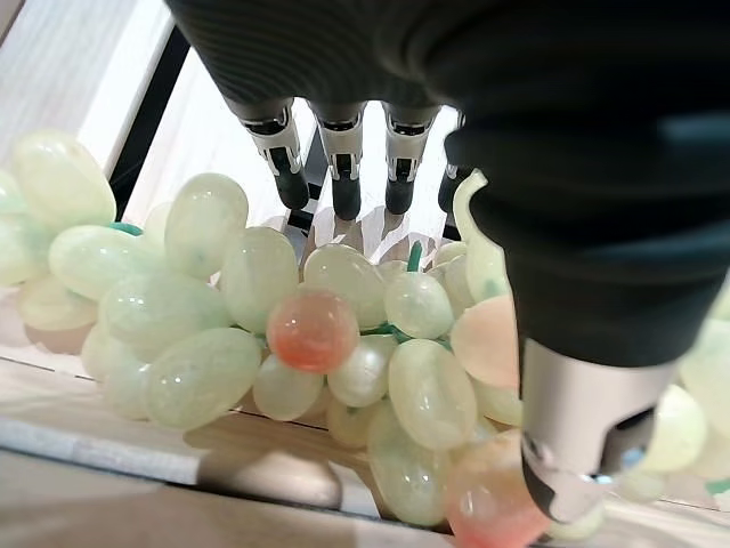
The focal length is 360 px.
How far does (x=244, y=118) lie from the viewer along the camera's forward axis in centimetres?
10.8

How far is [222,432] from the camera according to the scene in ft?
0.36

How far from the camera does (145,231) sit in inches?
5.34

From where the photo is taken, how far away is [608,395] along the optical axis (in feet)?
0.18

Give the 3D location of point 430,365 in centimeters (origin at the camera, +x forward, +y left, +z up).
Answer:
(10.4, -1.7, -2.0)

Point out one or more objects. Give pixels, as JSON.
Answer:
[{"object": "grapes", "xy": [341, 332]}]

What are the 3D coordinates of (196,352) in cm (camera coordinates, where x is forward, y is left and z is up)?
(9.9, 4.8, -1.6)

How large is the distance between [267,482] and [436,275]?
0.09m

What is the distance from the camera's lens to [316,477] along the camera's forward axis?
10.4 cm

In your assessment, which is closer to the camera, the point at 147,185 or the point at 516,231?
the point at 516,231

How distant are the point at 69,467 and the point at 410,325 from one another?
9.3 centimetres

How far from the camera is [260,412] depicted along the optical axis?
112 millimetres

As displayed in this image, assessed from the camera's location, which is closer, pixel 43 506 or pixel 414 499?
pixel 43 506

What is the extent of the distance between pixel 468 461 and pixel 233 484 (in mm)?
62

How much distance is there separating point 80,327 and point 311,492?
0.337 ft

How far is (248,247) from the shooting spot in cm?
10.9

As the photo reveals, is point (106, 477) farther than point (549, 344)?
Yes

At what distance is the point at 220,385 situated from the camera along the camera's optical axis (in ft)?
0.32
